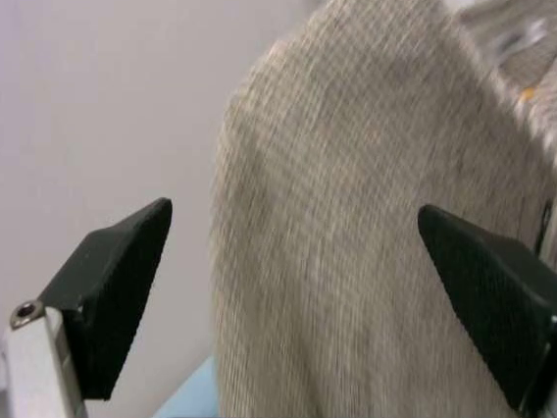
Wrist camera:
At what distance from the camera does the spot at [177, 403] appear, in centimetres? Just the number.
52.1

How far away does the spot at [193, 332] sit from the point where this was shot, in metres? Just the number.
0.598

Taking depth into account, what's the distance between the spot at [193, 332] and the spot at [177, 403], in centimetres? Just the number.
10.3

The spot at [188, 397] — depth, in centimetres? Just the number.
52.5

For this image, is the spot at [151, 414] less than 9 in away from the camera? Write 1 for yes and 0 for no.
0

